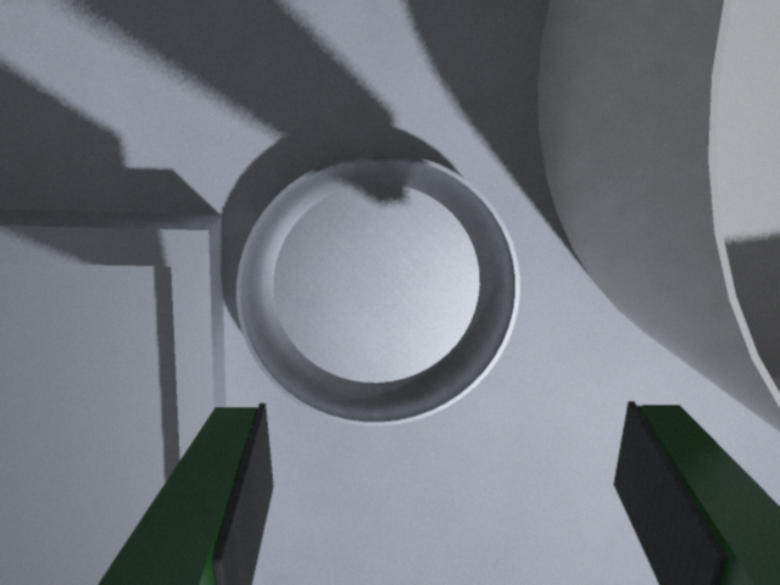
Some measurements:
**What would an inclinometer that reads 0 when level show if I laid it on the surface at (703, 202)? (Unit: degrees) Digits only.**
90

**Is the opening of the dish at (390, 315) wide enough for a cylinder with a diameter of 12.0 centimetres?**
No

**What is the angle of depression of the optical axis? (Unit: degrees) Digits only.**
73

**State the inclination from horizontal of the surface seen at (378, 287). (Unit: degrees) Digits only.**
0

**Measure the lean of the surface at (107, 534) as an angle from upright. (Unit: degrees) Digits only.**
90

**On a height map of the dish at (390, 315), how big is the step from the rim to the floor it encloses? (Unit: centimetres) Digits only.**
0.9

